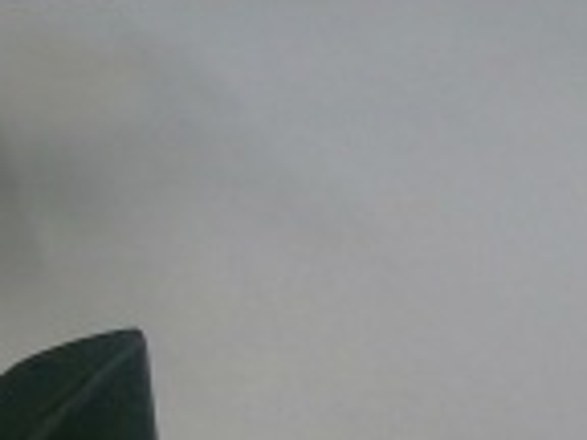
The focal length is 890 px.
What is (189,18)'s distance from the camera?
517mm

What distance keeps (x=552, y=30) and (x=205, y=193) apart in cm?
24.5

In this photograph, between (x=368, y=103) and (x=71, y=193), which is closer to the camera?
(x=71, y=193)

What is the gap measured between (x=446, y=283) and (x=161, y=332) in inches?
3.98

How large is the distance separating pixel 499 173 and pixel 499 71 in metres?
0.102

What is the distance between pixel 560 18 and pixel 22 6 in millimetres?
303

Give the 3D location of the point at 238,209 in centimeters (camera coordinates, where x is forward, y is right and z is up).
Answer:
(36.3, -2.0, 0.3)

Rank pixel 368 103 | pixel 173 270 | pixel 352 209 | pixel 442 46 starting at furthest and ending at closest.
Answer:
pixel 442 46
pixel 368 103
pixel 352 209
pixel 173 270

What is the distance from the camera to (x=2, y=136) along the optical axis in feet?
1.361

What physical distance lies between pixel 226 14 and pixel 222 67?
0.069 m

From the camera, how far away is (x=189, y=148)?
403 mm

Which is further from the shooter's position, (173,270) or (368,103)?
(368,103)

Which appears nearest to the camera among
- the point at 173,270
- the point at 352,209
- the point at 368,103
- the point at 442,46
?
the point at 173,270

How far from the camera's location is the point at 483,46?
48.7cm

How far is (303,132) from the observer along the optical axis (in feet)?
1.351

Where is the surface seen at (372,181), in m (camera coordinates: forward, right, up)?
(0.378, 0.035, 0.016)

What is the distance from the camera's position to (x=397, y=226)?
13.77 inches

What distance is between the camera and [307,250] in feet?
1.111

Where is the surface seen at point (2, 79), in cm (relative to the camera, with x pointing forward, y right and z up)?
(46.0, -13.5, 6.5)

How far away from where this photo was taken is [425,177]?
37.9cm

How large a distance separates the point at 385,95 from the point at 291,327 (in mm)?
175

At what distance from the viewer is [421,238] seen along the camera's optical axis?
342 mm
